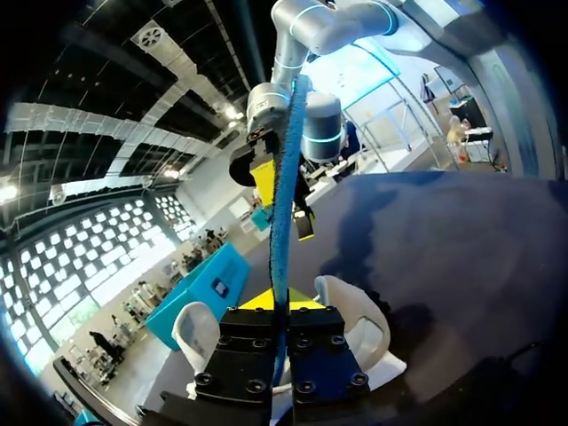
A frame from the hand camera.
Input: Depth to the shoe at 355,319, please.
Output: 106 mm
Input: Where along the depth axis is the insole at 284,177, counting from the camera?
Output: 76 mm
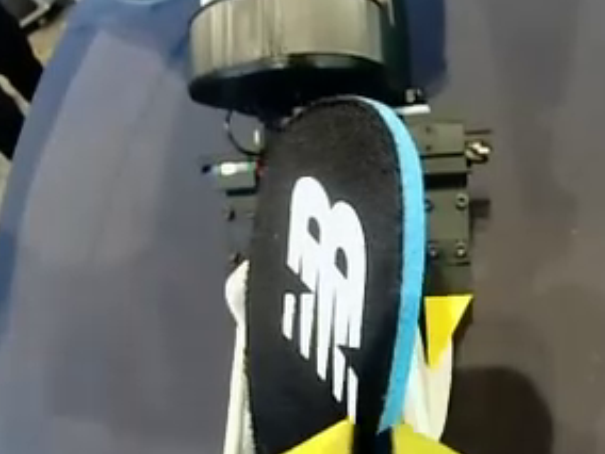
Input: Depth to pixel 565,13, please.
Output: 256 mm
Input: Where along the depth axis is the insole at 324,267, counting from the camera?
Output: 116 mm
